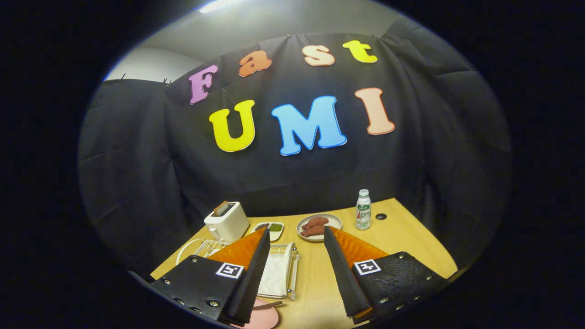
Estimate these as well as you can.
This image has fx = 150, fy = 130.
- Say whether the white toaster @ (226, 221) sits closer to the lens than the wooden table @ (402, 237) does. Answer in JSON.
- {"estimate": false}
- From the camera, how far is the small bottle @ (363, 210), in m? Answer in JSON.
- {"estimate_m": 0.485}
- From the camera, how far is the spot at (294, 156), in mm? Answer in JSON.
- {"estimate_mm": 761}
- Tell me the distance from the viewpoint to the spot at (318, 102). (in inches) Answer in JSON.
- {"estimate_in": 27.0}
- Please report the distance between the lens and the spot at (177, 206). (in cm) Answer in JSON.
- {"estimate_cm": 80.2}
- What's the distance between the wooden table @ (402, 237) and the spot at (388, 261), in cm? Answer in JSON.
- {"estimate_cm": 49.8}
